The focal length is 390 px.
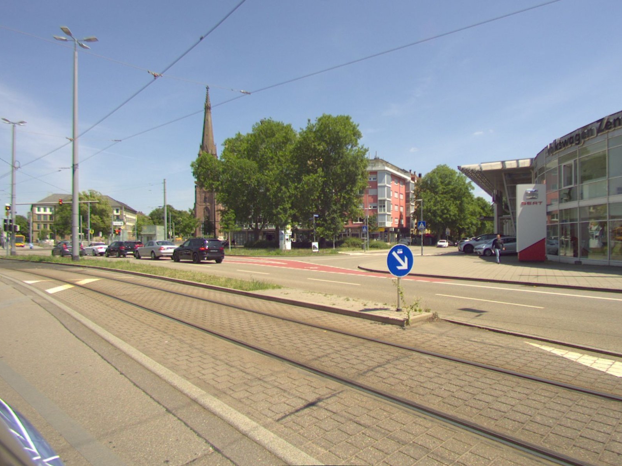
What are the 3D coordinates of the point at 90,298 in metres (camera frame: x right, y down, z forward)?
(-5.70, 1.64, 10.32)

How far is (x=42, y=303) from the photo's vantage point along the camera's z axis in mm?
9602

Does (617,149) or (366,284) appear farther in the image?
(617,149)

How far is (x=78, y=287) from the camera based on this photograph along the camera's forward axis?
1279 cm

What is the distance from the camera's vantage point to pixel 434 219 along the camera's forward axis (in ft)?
253

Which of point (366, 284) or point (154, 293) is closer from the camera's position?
point (154, 293)

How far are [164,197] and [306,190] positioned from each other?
23112 millimetres

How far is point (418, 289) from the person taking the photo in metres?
12.2

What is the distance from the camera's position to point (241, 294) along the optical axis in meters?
10.2

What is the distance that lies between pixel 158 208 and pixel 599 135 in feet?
177

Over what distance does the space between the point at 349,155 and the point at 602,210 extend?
36.0 metres

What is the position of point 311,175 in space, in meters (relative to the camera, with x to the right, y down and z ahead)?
(0.08, -7.11, 49.47)

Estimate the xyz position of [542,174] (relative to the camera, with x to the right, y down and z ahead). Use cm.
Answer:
(1577, -391, 2573)

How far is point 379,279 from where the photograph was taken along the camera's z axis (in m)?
16.1

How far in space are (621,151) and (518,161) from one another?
1280 cm

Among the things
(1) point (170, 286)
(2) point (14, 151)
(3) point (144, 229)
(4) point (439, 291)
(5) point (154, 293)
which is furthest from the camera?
(3) point (144, 229)

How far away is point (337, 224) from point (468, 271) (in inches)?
1234

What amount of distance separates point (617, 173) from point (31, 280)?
26.4m

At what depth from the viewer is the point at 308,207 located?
50293 mm

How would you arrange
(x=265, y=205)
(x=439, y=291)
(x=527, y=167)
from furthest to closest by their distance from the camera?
1. (x=265, y=205)
2. (x=527, y=167)
3. (x=439, y=291)

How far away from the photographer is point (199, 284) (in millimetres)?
12151

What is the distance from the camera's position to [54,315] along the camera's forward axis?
26.1ft

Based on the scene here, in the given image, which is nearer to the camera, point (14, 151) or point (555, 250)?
point (555, 250)
